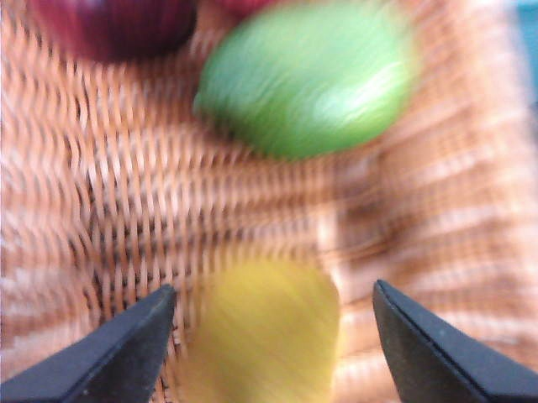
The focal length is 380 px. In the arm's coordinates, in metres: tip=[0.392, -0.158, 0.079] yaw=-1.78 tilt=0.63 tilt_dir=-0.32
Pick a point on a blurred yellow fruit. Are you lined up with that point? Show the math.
Blurred yellow fruit: pixel (265, 332)
Spot straight below the gripper: (278, 293)
Error right in the picture ≈ -0.004 m
Error up in the picture ≈ -0.011 m
Picture right, in the arm's axes = (cos(yaw), sin(yaw)) = (cos(-1.78), sin(-1.78)) = (-0.208, -0.978)
Picture up, in the arm's axes = (-sin(yaw), cos(yaw)) = (0.978, -0.208)
Move = error right · picture right + error up · picture up = -0.004 · (-0.208, -0.978) + (-0.011) · (0.978, -0.208) = (-0.010, 0.006) m
Goal = tip + move = (0.392, -0.158) + (-0.010, 0.006) = (0.382, -0.152) m
Distance to move = √((-0.010)² + 0.006²) = 0.012 m
Lined up (within 0.02 m)? 0.012 < 0.02, so yes
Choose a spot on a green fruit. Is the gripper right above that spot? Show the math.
Green fruit: pixel (307, 80)
Spot straight below the gripper: (278, 293)
Error right in the picture ≈ 0.009 m
Error up in the picture ≈ 0.068 m
Picture right, in the arm's axes = (cos(yaw), sin(yaw)) = (cos(-1.78), sin(-1.78)) = (-0.208, -0.978)
Picture up, in the arm's axes = (-sin(yaw), cos(yaw)) = (0.978, -0.208)
Move = error right · picture right + error up · picture up = 0.009 · (-0.208, -0.978) + 0.068 · (0.978, -0.208) = (0.065, -0.023) m
Goal = tip + move = (0.392, -0.158) + (0.065, -0.023) = (0.457, -0.181) m
Distance to move = √(0.065² + (-0.023)²) = 0.069 m
Lined up (within 0.02 m)? 0.069 ≥ 0.02, so no
